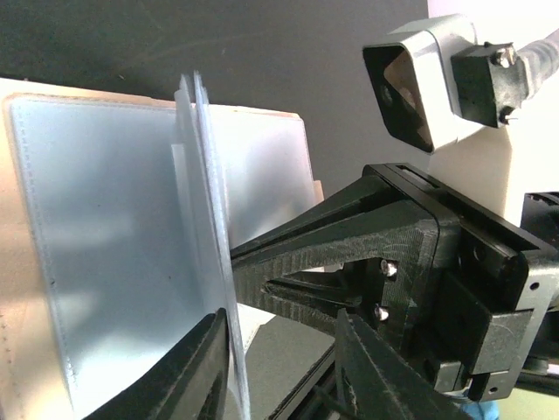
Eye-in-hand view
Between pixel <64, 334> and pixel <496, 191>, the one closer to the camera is pixel <64, 334>.
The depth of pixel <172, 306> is 124 mm.
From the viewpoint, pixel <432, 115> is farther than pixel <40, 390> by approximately 24 mm.
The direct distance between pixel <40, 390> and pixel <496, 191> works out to 157 mm.
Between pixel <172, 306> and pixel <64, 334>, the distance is 36 mm.
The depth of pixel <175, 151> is 128 mm.
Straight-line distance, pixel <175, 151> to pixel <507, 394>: 151 mm.
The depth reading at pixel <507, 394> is 123 mm.
